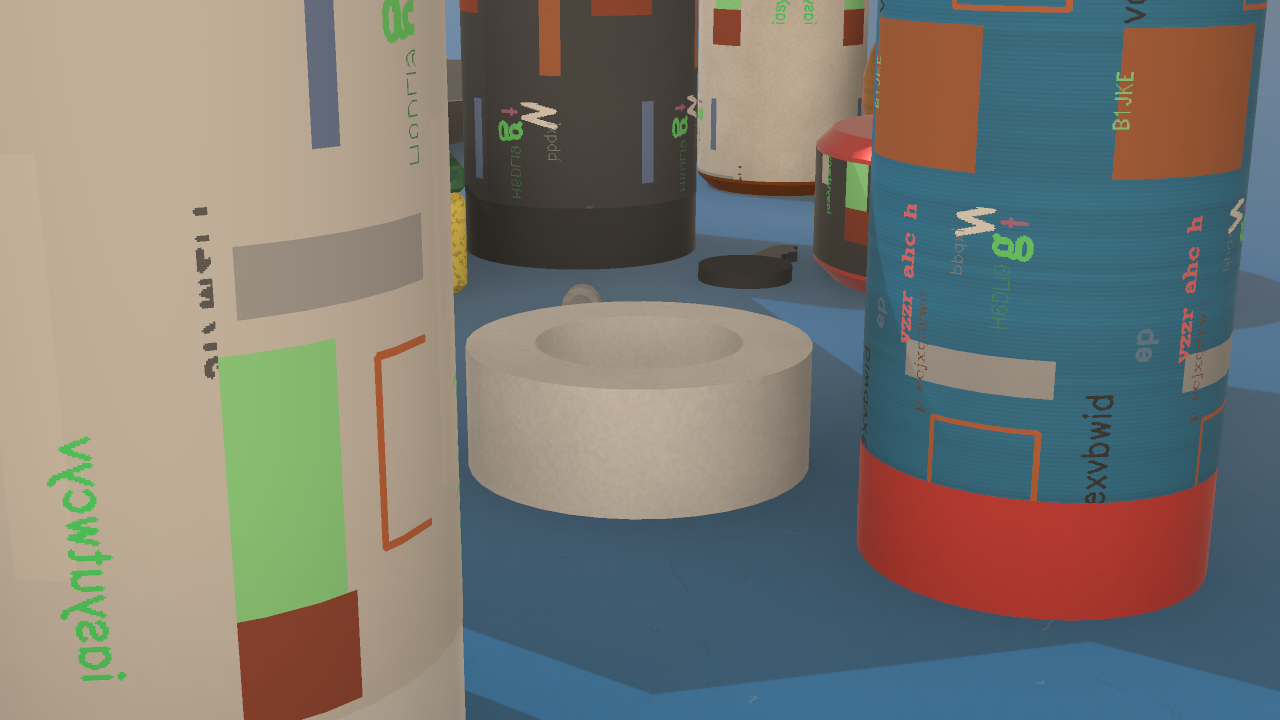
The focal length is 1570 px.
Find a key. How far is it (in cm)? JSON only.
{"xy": [750, 269], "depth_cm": 36.6}
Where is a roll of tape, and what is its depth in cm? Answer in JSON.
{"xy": [638, 416], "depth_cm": 21.7}
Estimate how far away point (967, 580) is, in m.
0.191
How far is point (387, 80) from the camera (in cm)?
12.7
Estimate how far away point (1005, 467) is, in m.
0.186
